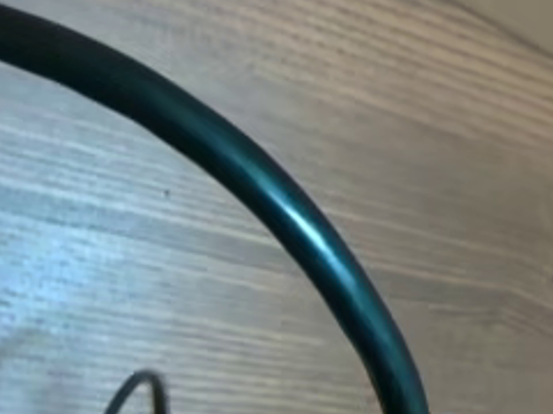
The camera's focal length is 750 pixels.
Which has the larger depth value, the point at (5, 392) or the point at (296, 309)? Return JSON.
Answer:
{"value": "point at (296, 309)"}
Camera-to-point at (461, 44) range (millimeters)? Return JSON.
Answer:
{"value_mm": 420}
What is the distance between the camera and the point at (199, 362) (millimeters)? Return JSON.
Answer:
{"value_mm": 338}
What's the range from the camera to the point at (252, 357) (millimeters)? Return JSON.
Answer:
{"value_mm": 349}
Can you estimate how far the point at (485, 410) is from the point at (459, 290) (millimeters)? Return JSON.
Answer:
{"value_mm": 71}
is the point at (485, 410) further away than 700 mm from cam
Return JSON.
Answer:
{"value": false}
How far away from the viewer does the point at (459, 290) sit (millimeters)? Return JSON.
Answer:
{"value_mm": 407}
